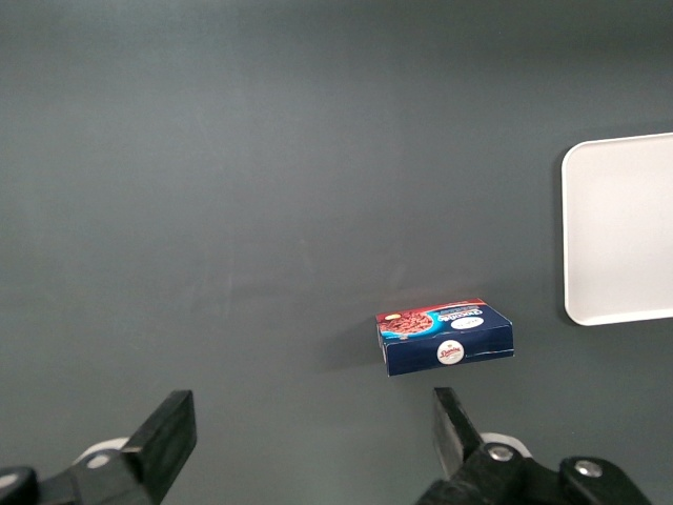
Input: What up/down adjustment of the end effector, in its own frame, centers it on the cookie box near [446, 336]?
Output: 9.3 cm down.
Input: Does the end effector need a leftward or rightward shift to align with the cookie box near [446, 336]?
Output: Right.
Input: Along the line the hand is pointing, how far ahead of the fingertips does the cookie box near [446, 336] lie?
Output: Roughly 30.9 cm.
